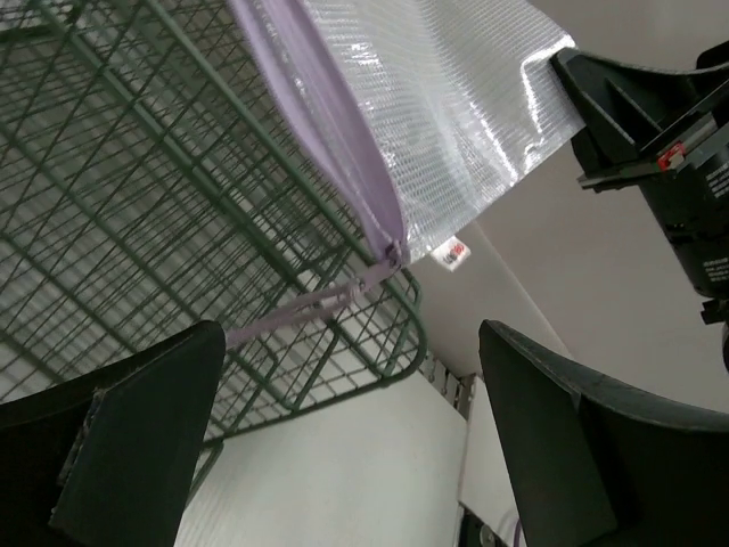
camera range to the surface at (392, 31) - 24.1 cm
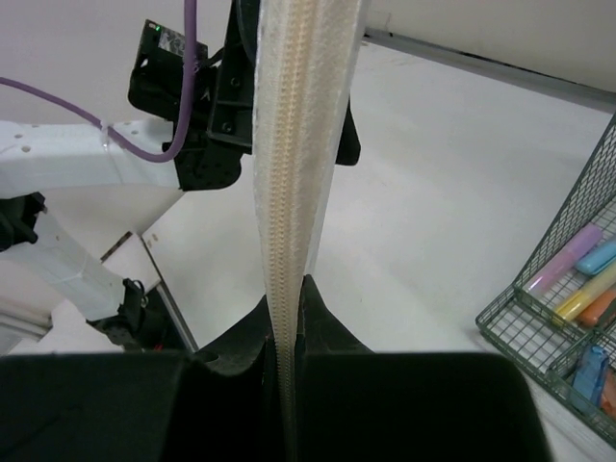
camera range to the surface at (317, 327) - 9.2 cm
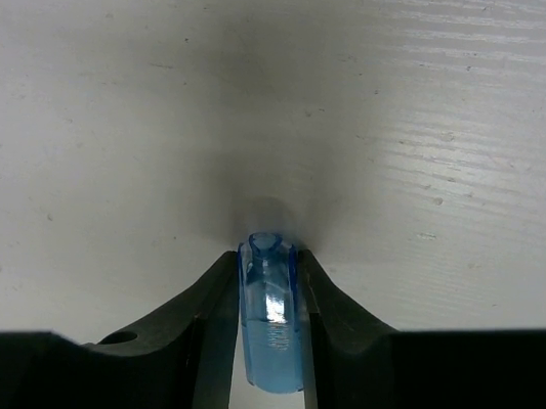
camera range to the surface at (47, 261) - 17.6 cm
